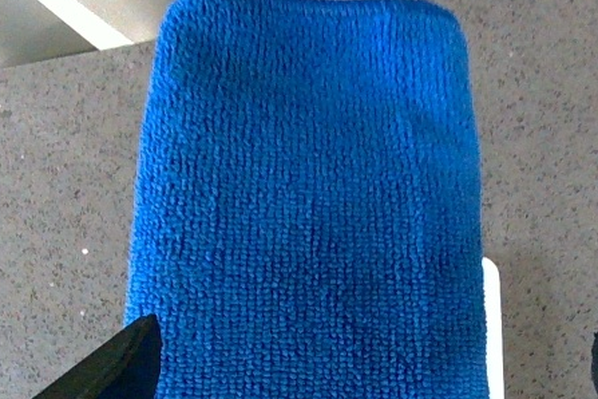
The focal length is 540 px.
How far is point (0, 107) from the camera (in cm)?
40.0
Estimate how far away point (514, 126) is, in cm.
29.4
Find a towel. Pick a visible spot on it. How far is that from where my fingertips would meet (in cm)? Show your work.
Where the fingertips would meet: at (367, 338), depth ≈ 10.2 cm
Towel: at (308, 230), depth ≈ 13.6 cm
Forward = object depth - fingertip depth = 13.6 - 10.2 = 3.4 cm
Right of the fingertips ≈ -1.2 cm
Down from the fingertips ≈ -2.0 cm
Straight-line distance = √(forward² + right² + down²) = √(3.4² + (-1.2)² + (-2.0)²) = 4.1 cm
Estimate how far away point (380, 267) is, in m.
0.13
